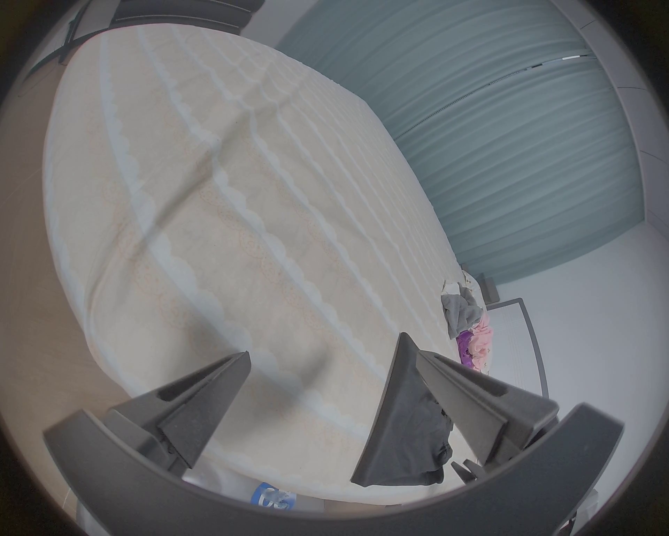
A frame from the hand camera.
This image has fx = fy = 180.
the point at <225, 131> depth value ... 5.8 inches
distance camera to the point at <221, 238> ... 5.0 inches
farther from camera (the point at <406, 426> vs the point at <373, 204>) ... the point at <373, 204>
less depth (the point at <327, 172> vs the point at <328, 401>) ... the point at <328, 401>
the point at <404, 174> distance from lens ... 30.8 inches
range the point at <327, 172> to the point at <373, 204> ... 5.0 inches
